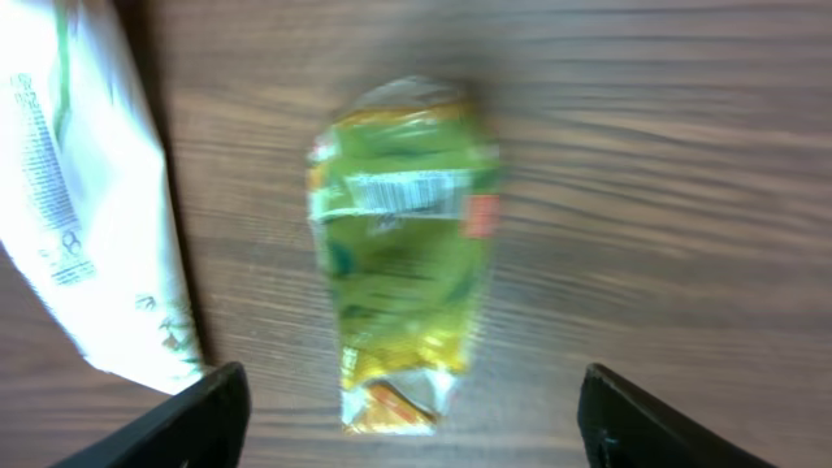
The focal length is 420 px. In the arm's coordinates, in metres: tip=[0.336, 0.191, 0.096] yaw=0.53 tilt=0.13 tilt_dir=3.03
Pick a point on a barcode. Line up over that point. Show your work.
Barcode: at (414, 194)
Spot straight below the gripper: (430, 275)
Error right in the image: about -0.007 m
Error up in the image: about 0.028 m
Image right, in the arm's axes = (cos(yaw), sin(yaw)) = (cos(0.53), sin(0.53)) = (0.863, 0.506)
Image up, in the arm's axes = (-sin(yaw), cos(yaw)) = (-0.506, 0.863)
Move = error right * image right + error up * image up = -0.007 * (0.863, 0.506) + 0.028 * (-0.506, 0.863) = (-0.020, 0.021) m
Target = tip + move = (0.336, 0.191) + (-0.020, 0.021) = (0.316, 0.212) m
Distance to move = sqrt((-0.020)^2 + 0.021^2) = 0.029 m
Lined up before moving (within 0.02 m)? 0.029 >= 0.02, so no
